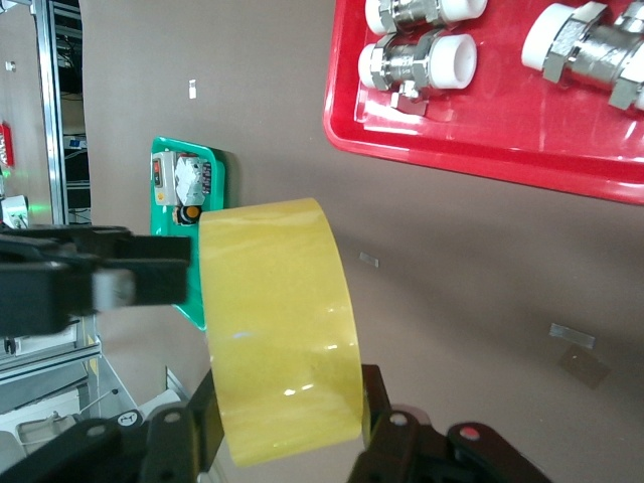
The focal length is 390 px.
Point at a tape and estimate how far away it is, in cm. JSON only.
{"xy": [283, 339], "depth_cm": 11.9}
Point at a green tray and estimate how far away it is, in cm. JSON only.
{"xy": [162, 225], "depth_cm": 82.3}
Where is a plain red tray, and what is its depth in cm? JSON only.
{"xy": [517, 128], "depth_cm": 31.7}
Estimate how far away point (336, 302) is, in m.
0.12
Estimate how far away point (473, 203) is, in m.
0.35
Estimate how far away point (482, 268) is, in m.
0.35
